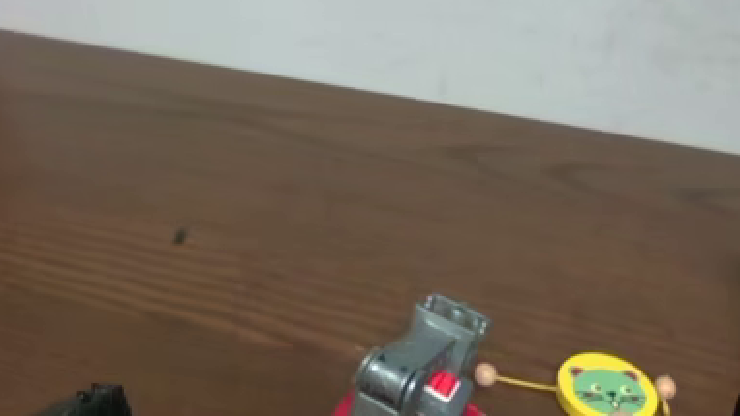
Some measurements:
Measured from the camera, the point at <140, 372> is 31 centimeters away.
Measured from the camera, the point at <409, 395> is 20 centimeters away.
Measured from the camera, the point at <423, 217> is 45 centimeters away.
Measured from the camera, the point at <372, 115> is 58 centimeters away.
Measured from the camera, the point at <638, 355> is 34 centimeters away.
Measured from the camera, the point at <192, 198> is 44 centimeters away.
